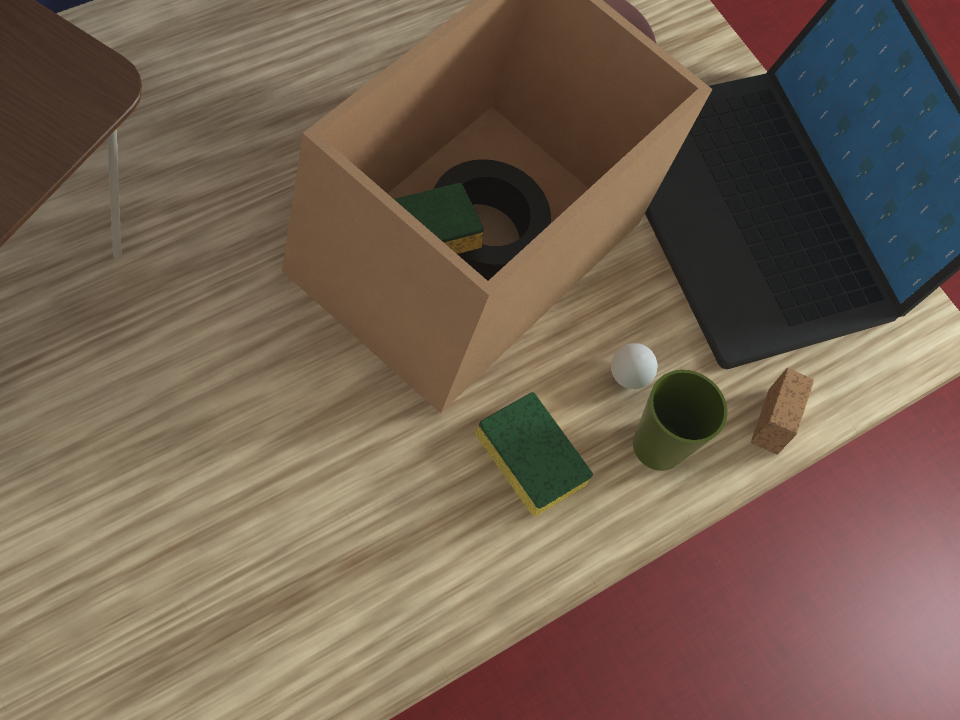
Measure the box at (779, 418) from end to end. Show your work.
Real span ≈ 7.7 cm
Edge pixels: (769, 450), (796, 371)
Span in pixels = sqrt((796 - 769)^2 + (450 - 371)^2) = 83 px
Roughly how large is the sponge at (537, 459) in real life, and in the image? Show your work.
Real span ≈ 9.6 cm
Edge pixels: (502, 409), (564, 497)
Span in pixels = sqrt((564 - 502)^2 + (497 - 409)^2) = 108 px
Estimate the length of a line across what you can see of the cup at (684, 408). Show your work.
Real span ≈ 9.6 cm
Edge pixels: (633, 448), (716, 385)
Span in pixels = sqrt((716 - 633)^2 + (448 - 385)^2) = 104 px
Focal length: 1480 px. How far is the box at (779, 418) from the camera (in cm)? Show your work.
Distance = focal length * real span / span in pixels = 1480 * 7.7 / 83 = 137.3 cm
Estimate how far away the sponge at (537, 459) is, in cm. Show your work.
Distance = focal length * real span / span in pixels = 1480 * 9.6 / 108 = 131.6 cm
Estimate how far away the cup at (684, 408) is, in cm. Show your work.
Distance = focal length * real span / span in pixels = 1480 * 9.6 / 104 = 136.6 cm
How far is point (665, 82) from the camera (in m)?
1.294
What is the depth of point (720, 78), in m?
1.571
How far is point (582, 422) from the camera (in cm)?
135.3
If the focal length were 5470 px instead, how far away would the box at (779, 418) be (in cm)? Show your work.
Distance = focal length * real span / span in pixels = 5470 * 7.7 / 83 = 507.5 cm
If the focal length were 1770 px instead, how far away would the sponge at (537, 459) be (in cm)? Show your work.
Distance = focal length * real span / span in pixels = 1770 * 9.6 / 108 = 157.3 cm
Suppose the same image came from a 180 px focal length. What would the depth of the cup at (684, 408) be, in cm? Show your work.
Distance = focal length * real span / span in pixels = 180 * 9.6 / 104 = 16.6 cm
